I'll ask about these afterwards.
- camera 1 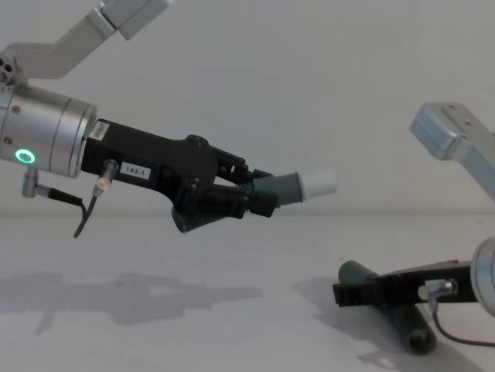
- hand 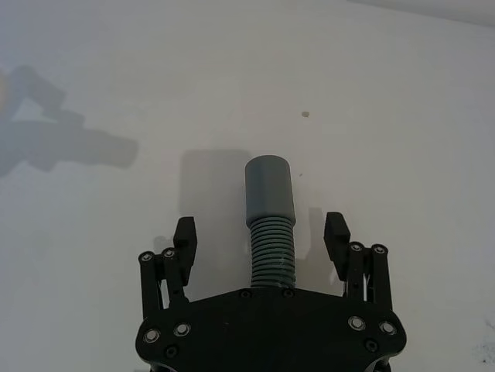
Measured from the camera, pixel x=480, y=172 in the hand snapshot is twenty-one centimetres away.
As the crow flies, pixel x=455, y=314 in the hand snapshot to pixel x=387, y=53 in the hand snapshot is twenty-one centimetres.
